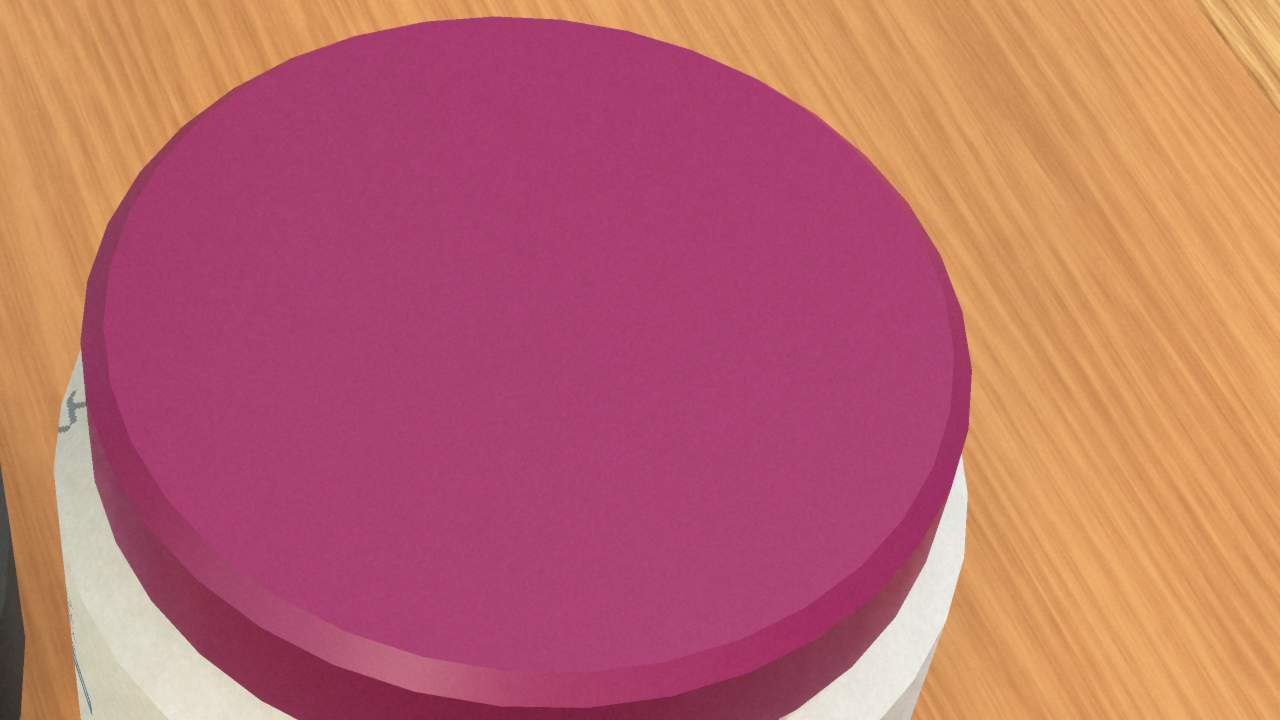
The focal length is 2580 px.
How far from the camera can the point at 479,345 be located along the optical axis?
22.2 cm

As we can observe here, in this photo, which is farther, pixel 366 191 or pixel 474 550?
pixel 366 191

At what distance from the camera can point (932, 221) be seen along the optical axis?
0.430 meters

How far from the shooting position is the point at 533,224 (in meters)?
0.231

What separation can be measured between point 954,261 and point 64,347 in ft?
0.471

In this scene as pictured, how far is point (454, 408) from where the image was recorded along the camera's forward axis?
0.217 metres

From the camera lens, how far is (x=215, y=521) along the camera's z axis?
8.16 inches

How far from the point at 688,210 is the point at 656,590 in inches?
1.65

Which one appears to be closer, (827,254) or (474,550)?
(474,550)

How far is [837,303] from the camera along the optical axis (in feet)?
0.752

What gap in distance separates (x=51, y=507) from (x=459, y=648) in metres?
0.187

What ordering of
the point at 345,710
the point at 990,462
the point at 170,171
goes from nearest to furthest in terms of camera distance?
the point at 345,710 < the point at 170,171 < the point at 990,462

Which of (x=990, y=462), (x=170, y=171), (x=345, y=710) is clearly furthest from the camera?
(x=990, y=462)

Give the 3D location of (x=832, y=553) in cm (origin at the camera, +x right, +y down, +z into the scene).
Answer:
(1.6, 1.6, 21.2)

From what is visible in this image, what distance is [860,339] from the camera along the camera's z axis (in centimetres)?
22.7

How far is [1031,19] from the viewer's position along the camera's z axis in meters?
0.464

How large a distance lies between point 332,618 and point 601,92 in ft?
0.209

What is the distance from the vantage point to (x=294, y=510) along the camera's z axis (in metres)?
0.209

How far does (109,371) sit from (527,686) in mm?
45

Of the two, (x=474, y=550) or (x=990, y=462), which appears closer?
(x=474, y=550)

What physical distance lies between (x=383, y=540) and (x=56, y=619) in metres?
0.169

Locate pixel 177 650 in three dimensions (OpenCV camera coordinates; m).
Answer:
(-0.039, 0.025, 0.219)

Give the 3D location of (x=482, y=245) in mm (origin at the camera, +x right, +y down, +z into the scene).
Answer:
(-14, -10, 229)
